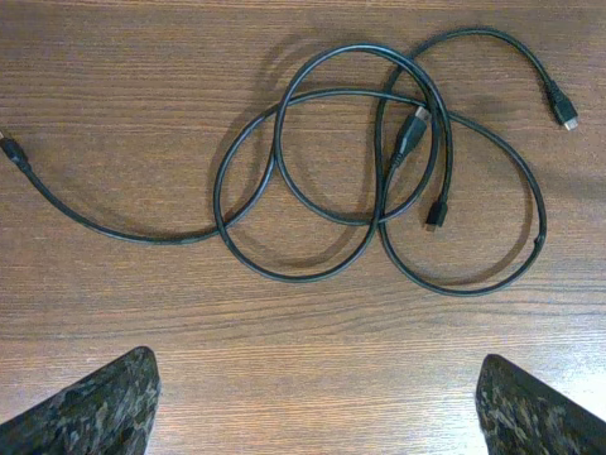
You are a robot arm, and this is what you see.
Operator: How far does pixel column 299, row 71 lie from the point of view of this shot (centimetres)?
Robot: 32.3 centimetres
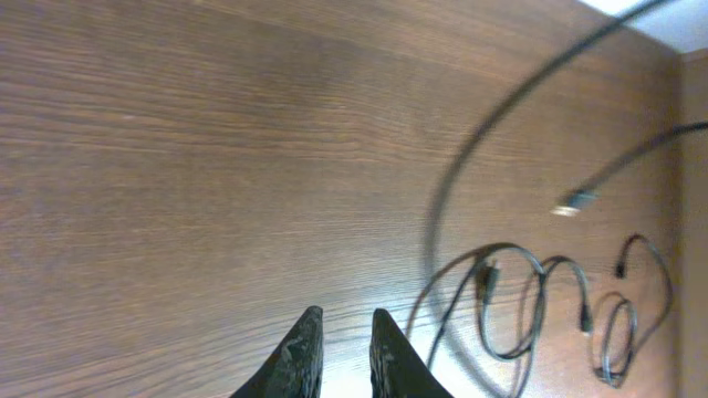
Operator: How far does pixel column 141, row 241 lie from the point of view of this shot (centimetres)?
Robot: 24.0 centimetres
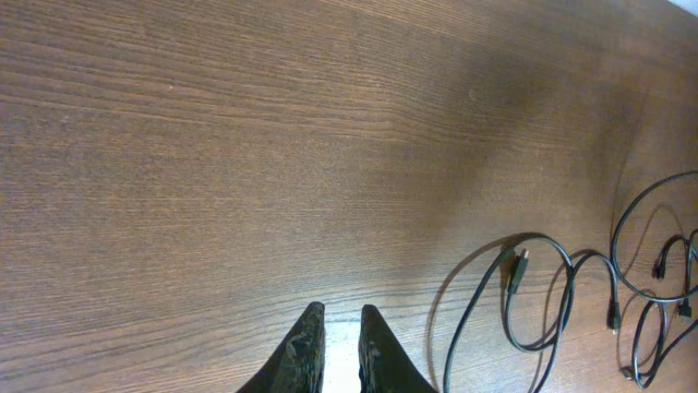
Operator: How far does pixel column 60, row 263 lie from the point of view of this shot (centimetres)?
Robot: 21.4 centimetres
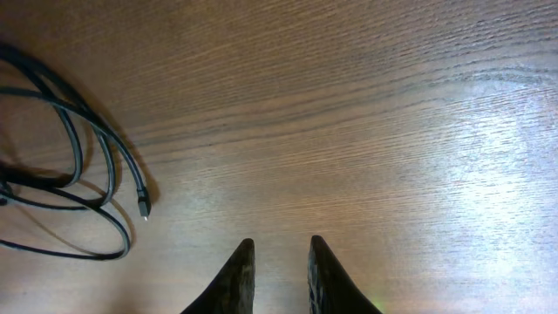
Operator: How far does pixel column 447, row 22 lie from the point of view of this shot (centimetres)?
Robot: 14.8 centimetres
